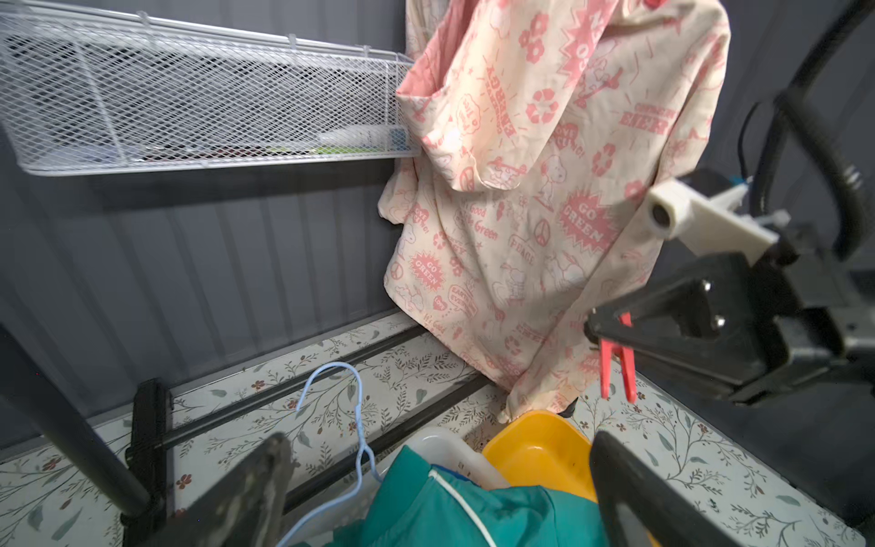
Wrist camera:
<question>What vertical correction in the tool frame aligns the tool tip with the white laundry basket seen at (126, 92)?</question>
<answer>up by 3.9in</answer>
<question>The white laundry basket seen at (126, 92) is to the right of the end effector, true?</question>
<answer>nope</answer>
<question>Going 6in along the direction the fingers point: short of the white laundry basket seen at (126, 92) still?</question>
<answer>yep</answer>
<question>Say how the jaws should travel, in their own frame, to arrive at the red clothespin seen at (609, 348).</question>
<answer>right by 4.2in, down by 1.4in, forward by 3.4in</answer>
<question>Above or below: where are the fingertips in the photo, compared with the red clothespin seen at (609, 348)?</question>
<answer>below</answer>
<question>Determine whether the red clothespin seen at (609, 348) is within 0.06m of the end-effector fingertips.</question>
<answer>nope</answer>
